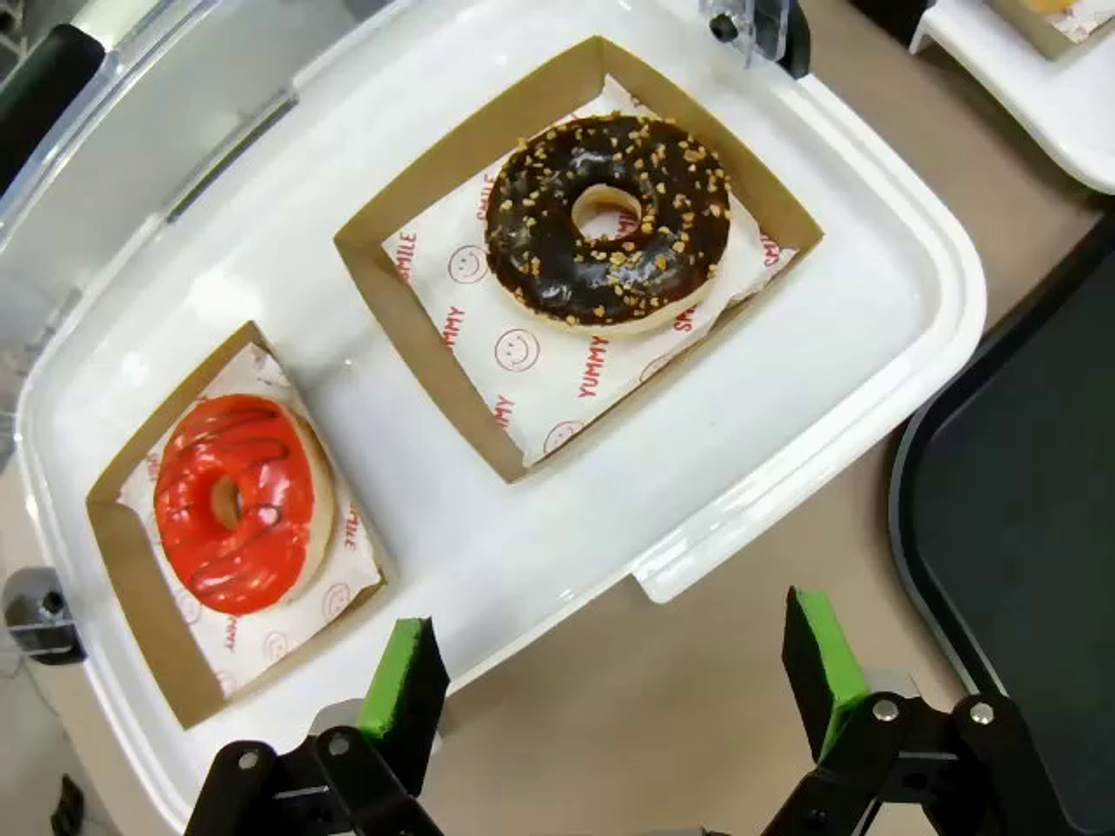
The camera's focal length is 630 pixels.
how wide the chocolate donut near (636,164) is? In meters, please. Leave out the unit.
0.088
